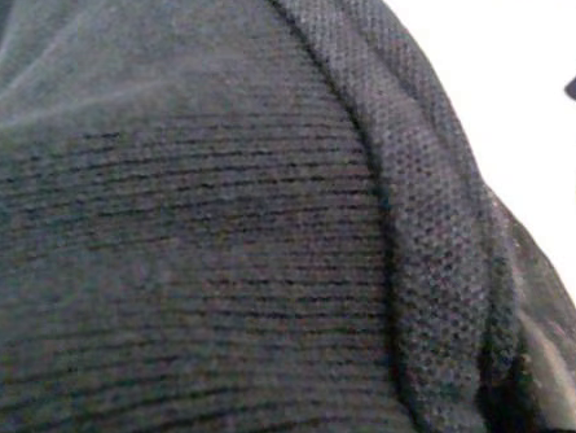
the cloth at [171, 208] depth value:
6.3 cm
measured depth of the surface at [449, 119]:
6.4 cm
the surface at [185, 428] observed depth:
7.1 cm
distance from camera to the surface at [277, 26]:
6.9 cm
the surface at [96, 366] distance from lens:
7.2 cm
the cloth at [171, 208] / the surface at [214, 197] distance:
0.6 cm
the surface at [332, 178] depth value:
6.1 cm
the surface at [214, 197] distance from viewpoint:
6.2 cm
